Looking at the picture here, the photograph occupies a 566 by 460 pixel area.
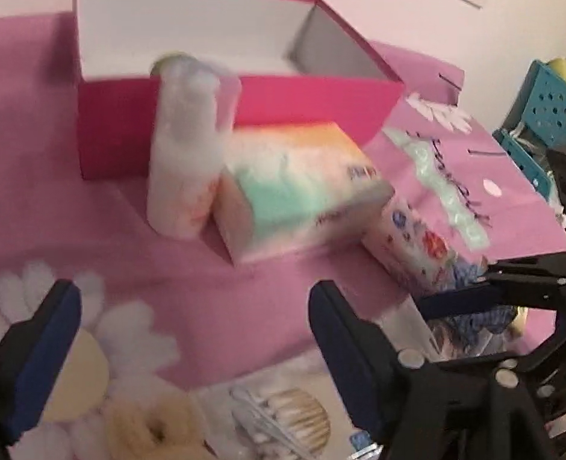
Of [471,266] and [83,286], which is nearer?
[83,286]

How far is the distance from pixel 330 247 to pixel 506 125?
871 millimetres

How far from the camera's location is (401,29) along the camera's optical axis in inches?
20.02

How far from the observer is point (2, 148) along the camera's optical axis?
23.2 centimetres

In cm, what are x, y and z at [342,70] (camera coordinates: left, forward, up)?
(-7.3, 38.4, 17.2)

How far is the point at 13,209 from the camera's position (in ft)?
0.683

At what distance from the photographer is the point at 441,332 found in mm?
253

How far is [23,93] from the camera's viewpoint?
27.7 centimetres

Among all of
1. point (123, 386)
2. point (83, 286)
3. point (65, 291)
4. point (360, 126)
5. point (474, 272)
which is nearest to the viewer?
point (65, 291)

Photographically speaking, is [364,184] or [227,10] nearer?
[364,184]

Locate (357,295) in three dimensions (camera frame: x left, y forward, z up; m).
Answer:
(-0.055, 0.265, -0.047)

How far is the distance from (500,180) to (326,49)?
11.92 inches

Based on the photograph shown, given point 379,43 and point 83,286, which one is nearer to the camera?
point 83,286

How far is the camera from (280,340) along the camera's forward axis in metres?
0.222

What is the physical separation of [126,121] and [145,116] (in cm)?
1.3

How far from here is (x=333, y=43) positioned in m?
0.385

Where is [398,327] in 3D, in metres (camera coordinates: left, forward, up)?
(-0.083, 0.243, -0.067)

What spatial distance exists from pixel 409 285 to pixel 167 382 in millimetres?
192

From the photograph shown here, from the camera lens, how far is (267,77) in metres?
0.234

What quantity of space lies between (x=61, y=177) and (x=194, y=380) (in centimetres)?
17.4

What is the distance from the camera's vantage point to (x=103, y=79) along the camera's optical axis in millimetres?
179

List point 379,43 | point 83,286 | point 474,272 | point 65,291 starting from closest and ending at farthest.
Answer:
point 65,291 < point 83,286 < point 474,272 < point 379,43

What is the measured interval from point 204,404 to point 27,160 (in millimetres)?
222
